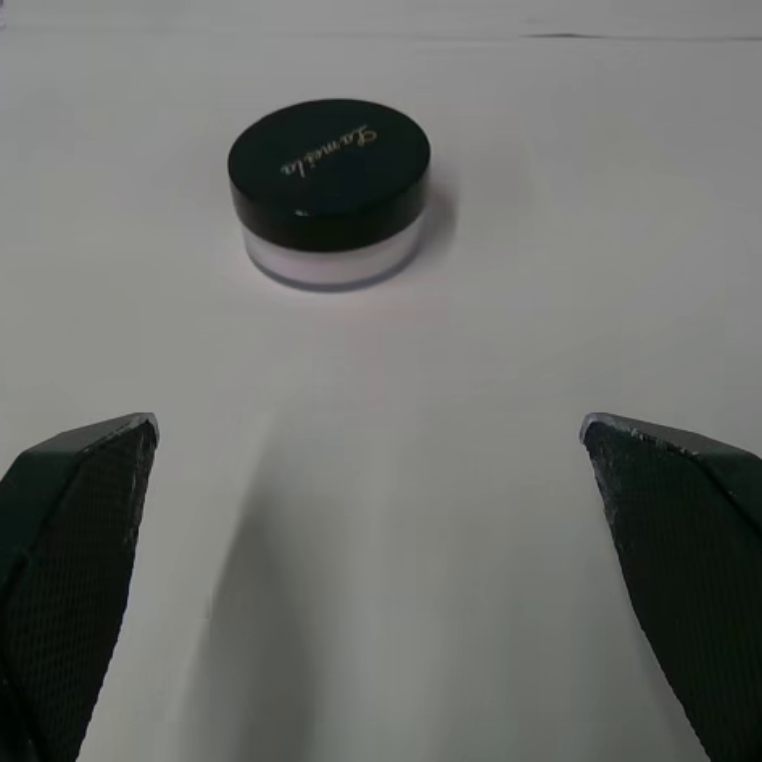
Planning a pinch grasp on the loose compact @ (331, 190): how wide is it?
A) 2.0 inches B) 3.6 inches C) 1.1 inches
-> A
